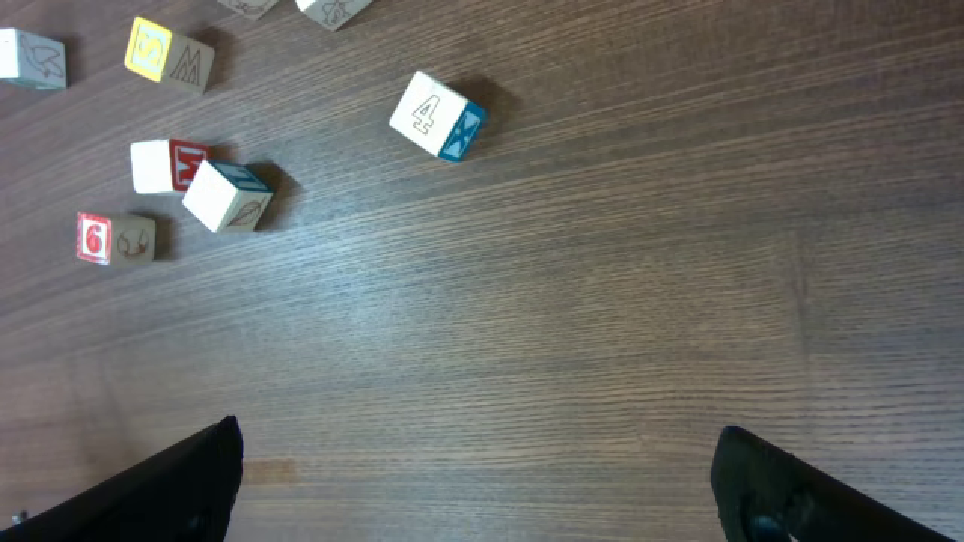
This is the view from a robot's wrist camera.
**tool tip to the cube located at column 32, row 53, in tool frame
[cm] Answer in a sentence.**
To land the fingertips on the cube located at column 32, row 53, translate the gripper 29.2cm to the left, 6.8cm up and 27.2cm forward.

**how far r the fingers from the block located at column 437, row 118
[cm] Answer in a sentence.**
From the end effector fingertips to the block located at column 437, row 118 it is 17.1cm.

